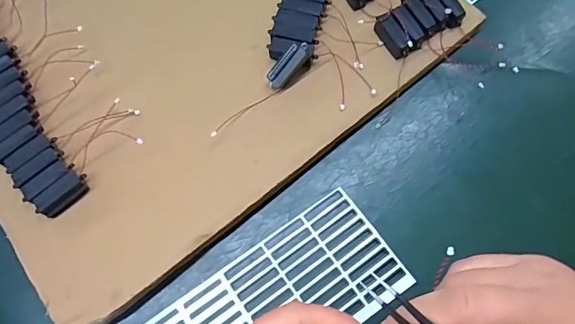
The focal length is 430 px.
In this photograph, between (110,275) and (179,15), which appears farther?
(179,15)

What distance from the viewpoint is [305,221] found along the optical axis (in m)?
0.254

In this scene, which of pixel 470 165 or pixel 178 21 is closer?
pixel 470 165

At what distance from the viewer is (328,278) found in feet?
0.796

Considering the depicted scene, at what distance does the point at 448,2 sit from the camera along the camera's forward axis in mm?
270

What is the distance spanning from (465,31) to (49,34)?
0.269 meters

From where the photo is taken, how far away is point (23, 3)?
27.7cm

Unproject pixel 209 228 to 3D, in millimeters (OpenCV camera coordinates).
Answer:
(-44, 37, 241)

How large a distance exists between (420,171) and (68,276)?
0.209m

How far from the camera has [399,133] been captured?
0.268m

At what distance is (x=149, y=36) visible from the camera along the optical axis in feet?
0.939

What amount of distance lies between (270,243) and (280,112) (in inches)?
3.13

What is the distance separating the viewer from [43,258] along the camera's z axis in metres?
0.238

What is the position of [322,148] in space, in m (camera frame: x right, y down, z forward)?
(0.021, -0.008, 0.256)

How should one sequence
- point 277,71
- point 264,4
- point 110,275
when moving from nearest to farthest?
point 110,275 < point 277,71 < point 264,4

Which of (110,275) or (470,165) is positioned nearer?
(110,275)

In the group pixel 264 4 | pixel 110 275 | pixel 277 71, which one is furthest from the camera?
pixel 264 4

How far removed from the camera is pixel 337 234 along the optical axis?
250 mm

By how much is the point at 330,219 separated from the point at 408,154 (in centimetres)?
6.3

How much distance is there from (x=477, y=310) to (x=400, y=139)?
128 mm

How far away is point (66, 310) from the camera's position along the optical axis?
0.749ft

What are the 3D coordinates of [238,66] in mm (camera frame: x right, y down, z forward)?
(-31, -62, 277)
